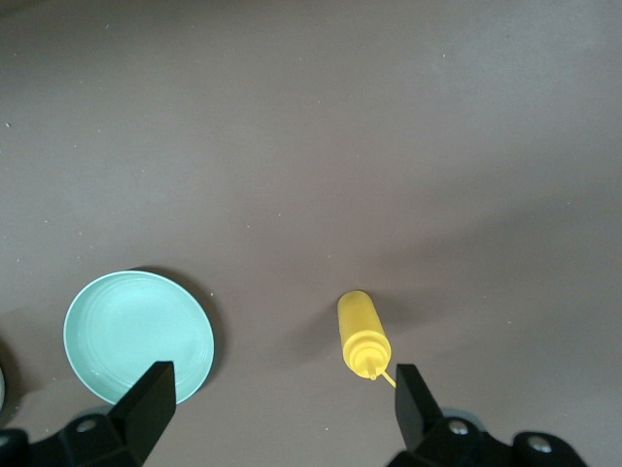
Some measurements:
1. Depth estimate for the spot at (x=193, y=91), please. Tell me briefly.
Roughly 45.9 cm.
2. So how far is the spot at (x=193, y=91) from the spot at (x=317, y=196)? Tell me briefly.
That's roughly 19.8 cm.
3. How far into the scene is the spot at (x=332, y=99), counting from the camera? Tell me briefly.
Roughly 45.8 cm from the viewpoint.
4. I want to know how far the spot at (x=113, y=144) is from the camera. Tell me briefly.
It's 47.2 cm away.
